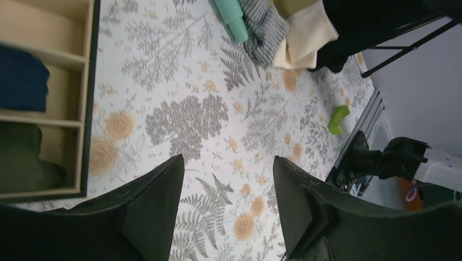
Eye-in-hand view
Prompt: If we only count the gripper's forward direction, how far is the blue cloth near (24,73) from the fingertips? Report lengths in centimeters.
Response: About 7.1 cm along the axis.

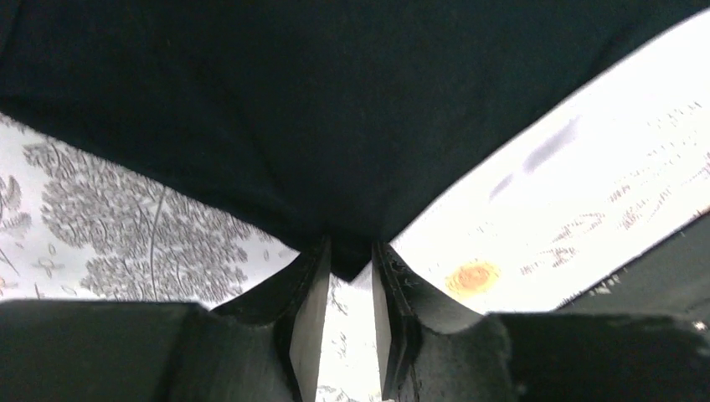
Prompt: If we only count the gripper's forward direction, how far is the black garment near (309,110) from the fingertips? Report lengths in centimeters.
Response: About 1.7 cm along the axis.

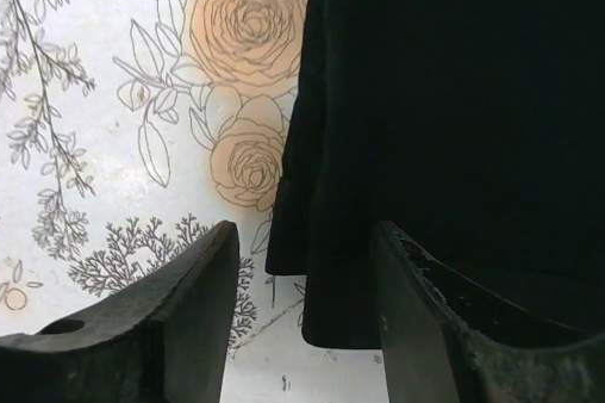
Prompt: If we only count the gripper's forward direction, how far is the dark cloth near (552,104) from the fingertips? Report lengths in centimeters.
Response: About 2.7 cm along the axis.

